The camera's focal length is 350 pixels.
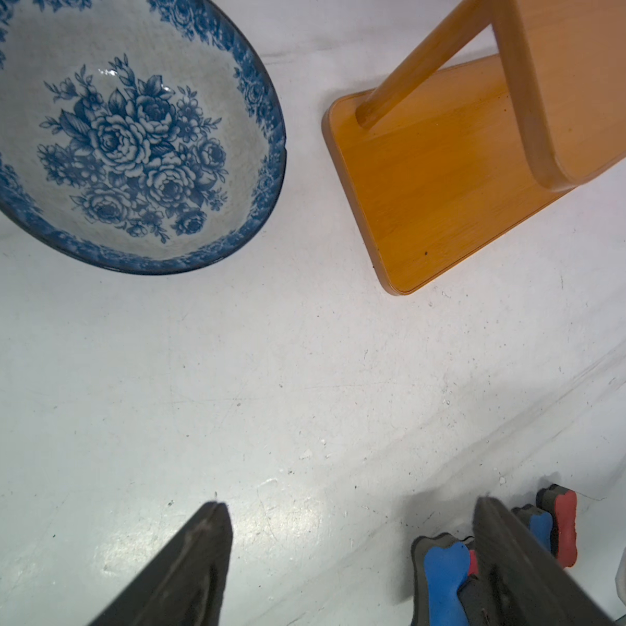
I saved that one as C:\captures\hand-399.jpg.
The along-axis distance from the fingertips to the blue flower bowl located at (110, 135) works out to 5in.
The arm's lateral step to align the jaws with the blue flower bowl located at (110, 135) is 5in left.
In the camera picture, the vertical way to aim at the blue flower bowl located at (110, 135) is up.
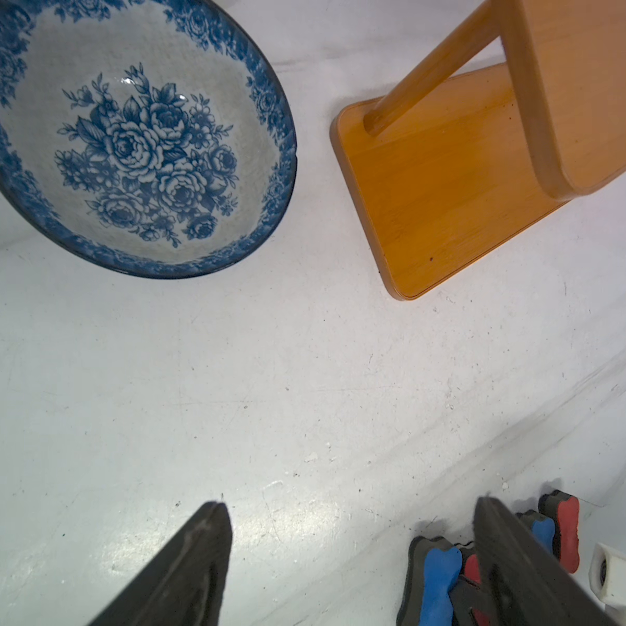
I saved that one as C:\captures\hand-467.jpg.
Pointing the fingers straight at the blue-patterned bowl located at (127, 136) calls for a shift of 4in left and 3in up.
